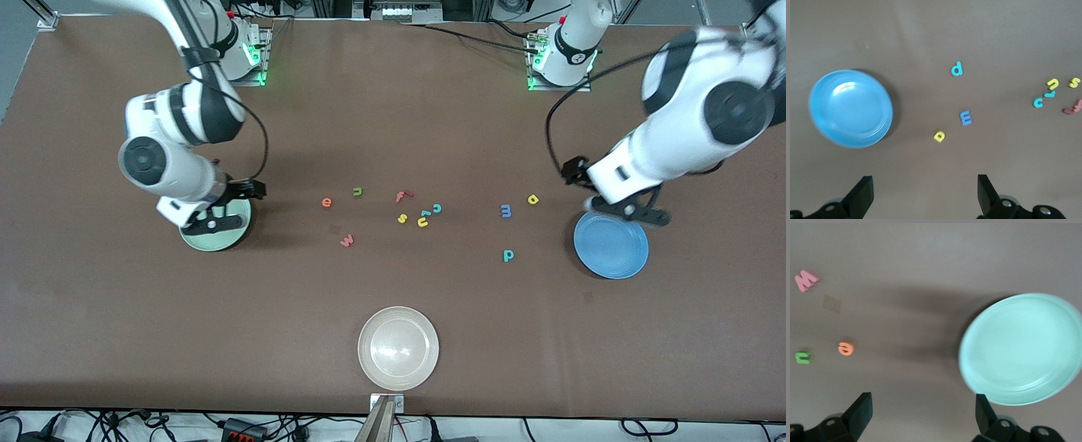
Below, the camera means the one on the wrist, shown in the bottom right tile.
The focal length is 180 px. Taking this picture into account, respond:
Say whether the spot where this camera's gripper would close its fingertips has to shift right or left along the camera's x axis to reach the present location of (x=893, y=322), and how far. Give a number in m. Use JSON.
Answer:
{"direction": "left", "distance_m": 0.063}

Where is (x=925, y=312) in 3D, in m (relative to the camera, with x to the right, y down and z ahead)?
(-0.019, -0.035, 0.293)

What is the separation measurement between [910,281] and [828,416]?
341 millimetres

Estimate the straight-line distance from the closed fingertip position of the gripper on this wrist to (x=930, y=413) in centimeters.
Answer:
22.2

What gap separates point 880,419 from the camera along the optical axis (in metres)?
0.37

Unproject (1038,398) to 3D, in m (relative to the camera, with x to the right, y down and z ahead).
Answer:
(0.179, 0.114, 0.308)

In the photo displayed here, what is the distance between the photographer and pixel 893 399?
354mm

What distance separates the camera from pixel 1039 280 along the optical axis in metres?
0.27

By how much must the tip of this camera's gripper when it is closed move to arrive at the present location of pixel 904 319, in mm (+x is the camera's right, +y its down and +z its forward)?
(-44, -84, 135)

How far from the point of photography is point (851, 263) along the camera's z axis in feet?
0.90

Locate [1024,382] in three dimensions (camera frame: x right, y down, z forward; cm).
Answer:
(15.7, 8.9, 31.7)

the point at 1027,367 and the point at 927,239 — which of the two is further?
the point at 1027,367

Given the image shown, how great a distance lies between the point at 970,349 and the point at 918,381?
4.71 inches

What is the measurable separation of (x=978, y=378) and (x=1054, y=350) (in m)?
0.14

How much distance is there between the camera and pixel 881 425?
0.38m

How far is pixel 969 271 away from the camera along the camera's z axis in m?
0.27

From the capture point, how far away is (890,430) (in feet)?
1.25

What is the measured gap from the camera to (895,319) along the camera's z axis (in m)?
0.30

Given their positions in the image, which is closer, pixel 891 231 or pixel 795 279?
pixel 891 231

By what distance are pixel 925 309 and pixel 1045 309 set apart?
7.48 inches

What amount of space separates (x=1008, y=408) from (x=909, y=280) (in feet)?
0.99

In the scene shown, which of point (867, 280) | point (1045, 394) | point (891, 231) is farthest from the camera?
point (1045, 394)

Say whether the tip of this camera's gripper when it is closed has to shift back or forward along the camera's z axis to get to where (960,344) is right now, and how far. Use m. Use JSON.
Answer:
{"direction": "forward", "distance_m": 0.144}

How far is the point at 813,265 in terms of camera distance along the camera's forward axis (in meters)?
0.28

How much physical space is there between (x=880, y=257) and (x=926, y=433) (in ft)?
1.16

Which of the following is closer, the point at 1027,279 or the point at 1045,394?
the point at 1027,279

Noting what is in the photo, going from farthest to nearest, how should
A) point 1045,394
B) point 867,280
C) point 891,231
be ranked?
1. point 1045,394
2. point 867,280
3. point 891,231
